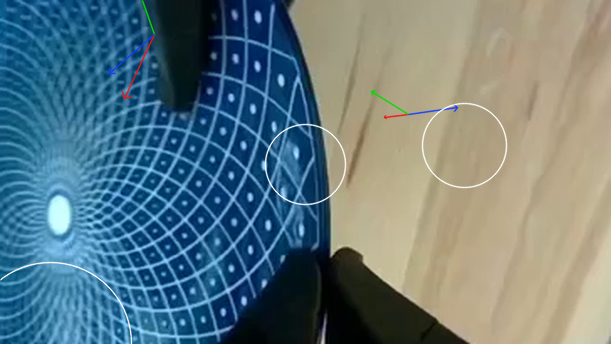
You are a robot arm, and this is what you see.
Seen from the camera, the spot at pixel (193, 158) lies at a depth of 0.140 metres.
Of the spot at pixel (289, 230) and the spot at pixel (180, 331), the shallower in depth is the spot at pixel (289, 230).
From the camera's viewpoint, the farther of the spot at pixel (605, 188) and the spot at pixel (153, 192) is the spot at pixel (605, 188).
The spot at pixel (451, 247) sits 0.249 metres from the camera.
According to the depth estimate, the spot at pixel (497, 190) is 0.245 metres from the camera.
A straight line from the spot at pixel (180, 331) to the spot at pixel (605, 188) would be 0.194 metres long.
